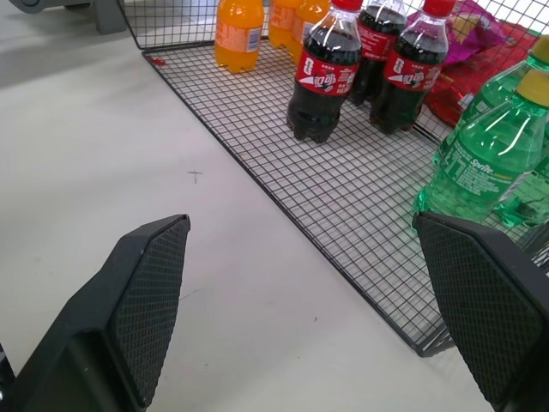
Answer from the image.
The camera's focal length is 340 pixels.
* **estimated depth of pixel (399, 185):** 0.39 m.
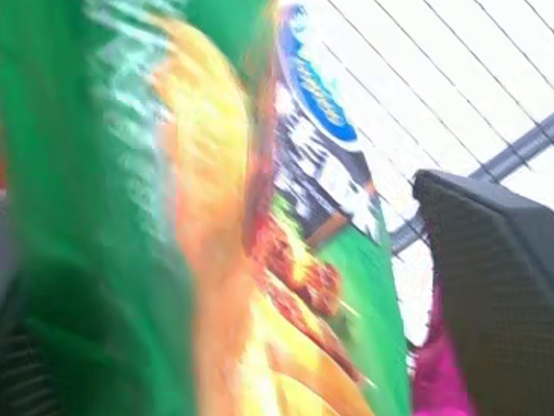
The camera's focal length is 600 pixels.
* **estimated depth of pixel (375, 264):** 0.14 m.
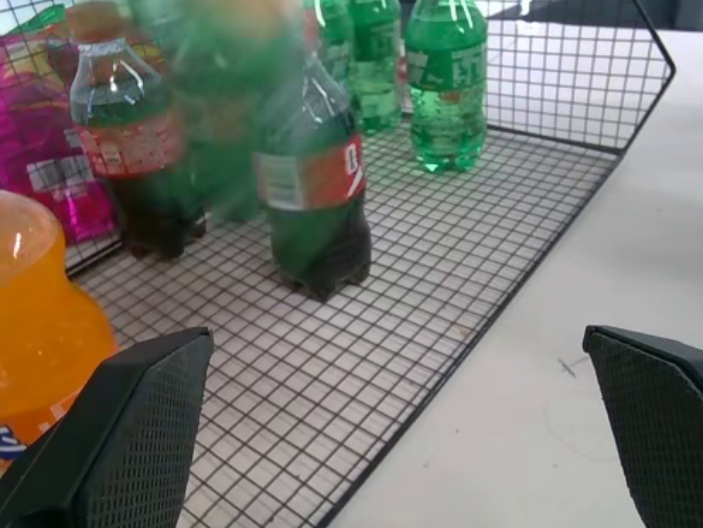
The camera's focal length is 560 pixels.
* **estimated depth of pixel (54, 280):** 0.20 m.
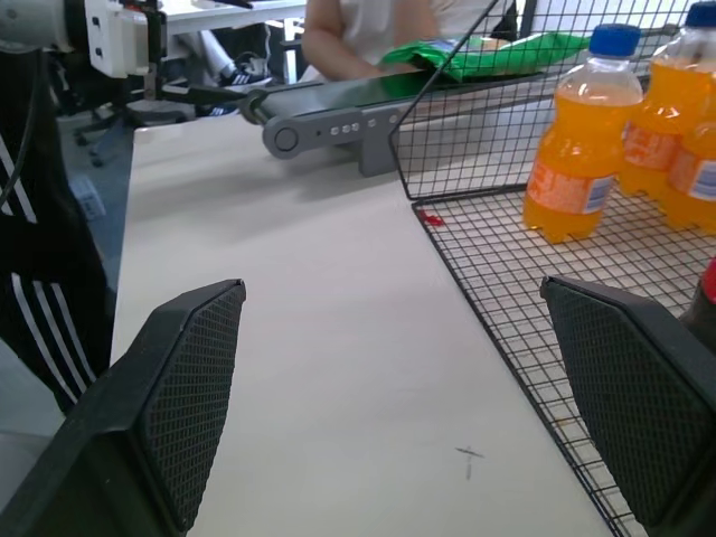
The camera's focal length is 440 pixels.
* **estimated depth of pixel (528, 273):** 0.35 m.
